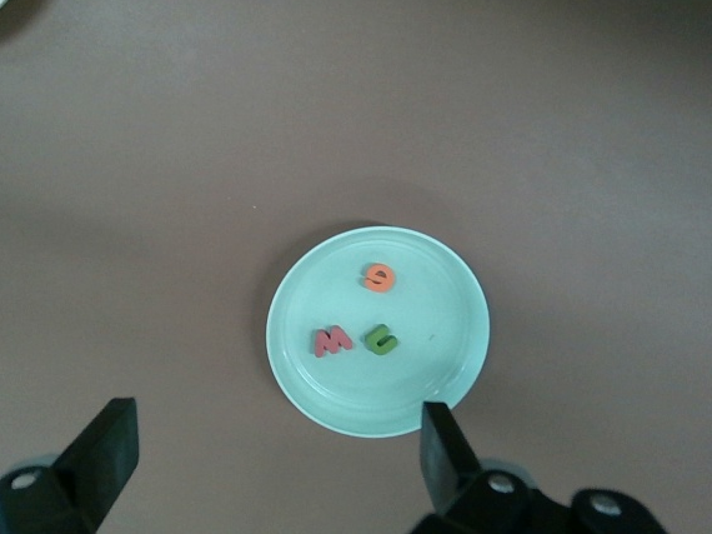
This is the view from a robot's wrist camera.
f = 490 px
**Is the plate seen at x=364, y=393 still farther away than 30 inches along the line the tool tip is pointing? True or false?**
false

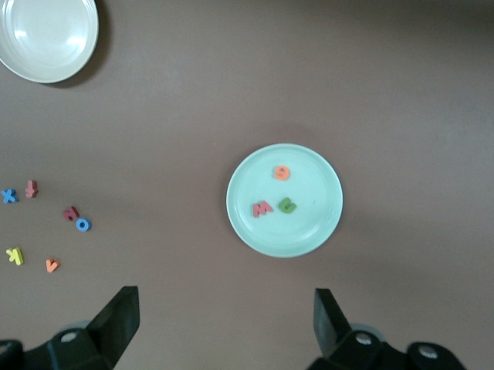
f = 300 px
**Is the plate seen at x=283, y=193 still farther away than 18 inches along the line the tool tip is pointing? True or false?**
false

